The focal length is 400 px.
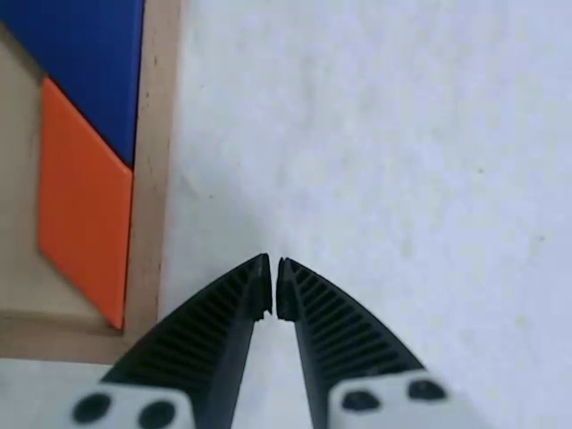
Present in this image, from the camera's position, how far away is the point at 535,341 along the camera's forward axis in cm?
14.7

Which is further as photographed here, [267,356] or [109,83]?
[267,356]

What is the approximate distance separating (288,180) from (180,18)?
59 millimetres

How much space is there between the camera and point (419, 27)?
13.0 centimetres

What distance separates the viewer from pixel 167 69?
115 mm

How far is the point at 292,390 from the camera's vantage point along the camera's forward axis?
0.139m

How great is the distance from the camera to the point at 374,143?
13.3 centimetres

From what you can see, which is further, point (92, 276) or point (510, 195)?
point (510, 195)

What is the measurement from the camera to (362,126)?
5.18 inches

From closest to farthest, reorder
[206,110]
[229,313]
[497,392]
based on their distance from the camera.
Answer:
[229,313], [206,110], [497,392]

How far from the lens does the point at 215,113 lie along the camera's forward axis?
4.97 inches

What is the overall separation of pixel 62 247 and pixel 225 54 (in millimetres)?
75

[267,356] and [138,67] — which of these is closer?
[138,67]

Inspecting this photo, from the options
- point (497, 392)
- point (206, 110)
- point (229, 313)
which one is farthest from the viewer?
point (497, 392)

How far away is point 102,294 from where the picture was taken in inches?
4.72

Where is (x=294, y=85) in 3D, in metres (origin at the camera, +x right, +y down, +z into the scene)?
(-0.001, -0.041, 0.128)

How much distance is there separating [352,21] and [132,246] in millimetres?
97

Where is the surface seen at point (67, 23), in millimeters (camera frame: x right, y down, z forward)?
(-63, -52, 110)

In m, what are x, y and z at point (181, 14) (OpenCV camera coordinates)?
(-0.034, -0.060, 0.122)

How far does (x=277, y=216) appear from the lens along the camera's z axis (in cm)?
13.2

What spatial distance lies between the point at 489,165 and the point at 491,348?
0.213 feet

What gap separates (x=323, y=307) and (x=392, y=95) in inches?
2.89

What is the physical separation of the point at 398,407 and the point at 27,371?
0.119 meters
